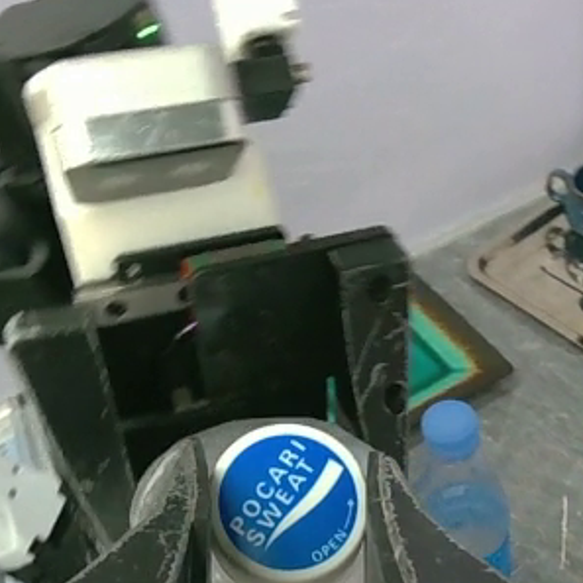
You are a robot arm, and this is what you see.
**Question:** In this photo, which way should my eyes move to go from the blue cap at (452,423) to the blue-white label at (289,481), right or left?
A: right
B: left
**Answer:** B

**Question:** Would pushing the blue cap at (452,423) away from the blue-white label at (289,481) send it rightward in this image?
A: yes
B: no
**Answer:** A

